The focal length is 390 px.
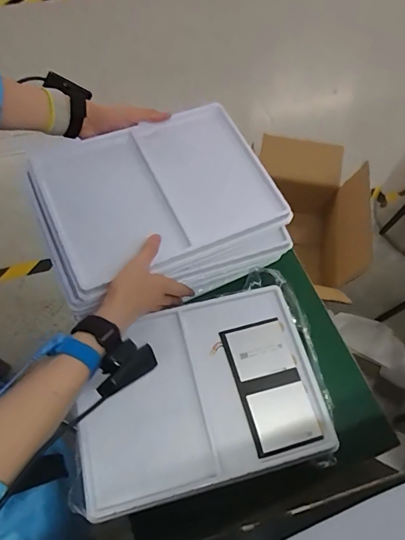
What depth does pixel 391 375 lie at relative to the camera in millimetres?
1076

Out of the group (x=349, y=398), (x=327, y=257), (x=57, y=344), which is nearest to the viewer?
(x=57, y=344)

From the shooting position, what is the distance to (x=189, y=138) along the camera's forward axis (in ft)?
2.032

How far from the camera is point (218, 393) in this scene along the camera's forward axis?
53.9cm

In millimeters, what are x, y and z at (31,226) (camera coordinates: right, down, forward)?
(-527, -133, 1216)

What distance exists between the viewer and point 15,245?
119.2 cm

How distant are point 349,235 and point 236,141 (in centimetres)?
52.6

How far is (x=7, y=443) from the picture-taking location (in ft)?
1.086

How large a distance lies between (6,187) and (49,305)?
0.407m

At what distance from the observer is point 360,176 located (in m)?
1.068

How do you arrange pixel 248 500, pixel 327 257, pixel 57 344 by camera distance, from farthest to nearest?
pixel 327 257
pixel 248 500
pixel 57 344

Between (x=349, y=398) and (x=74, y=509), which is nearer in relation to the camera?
(x=74, y=509)

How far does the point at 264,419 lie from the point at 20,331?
0.825 m

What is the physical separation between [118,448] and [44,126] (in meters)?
0.457

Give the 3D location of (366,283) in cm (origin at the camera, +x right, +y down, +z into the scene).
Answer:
(53.4, 4.5, 127.9)

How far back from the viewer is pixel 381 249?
1.268 meters

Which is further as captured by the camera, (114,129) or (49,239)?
(114,129)

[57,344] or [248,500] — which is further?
[248,500]

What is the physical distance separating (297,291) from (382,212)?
87.7 centimetres

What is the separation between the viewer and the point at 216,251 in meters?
0.558

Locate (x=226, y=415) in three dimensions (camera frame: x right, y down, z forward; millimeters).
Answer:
(32, 194, 525)

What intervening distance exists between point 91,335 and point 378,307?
1.067 metres

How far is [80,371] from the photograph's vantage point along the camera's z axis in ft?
1.292
